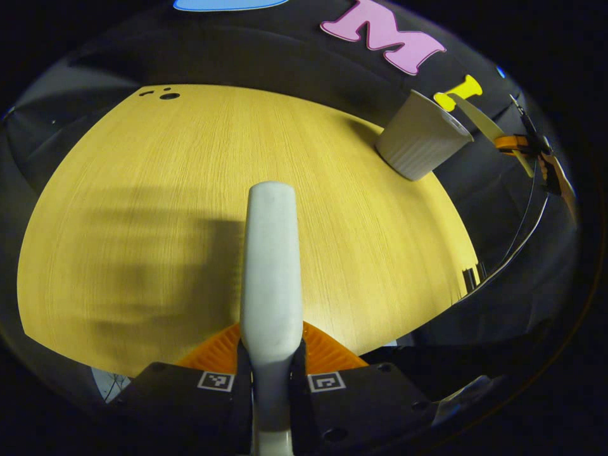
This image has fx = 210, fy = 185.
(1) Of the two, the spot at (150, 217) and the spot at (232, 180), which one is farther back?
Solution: spot at (232, 180)
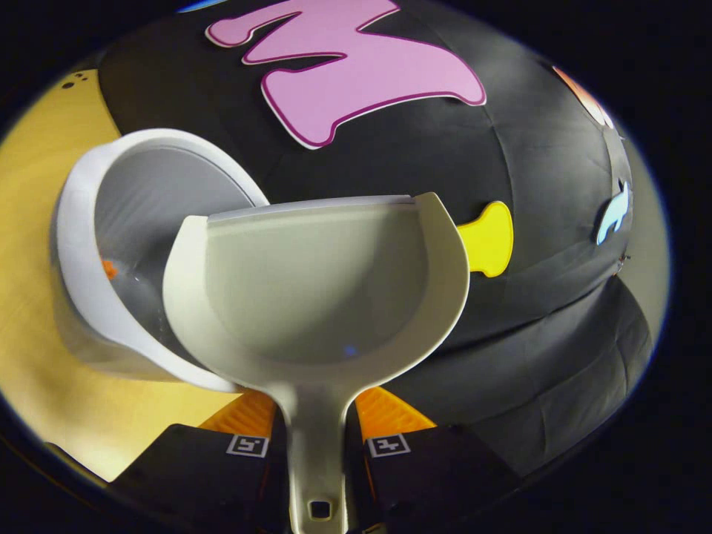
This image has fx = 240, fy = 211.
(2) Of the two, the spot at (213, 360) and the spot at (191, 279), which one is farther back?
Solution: spot at (191, 279)
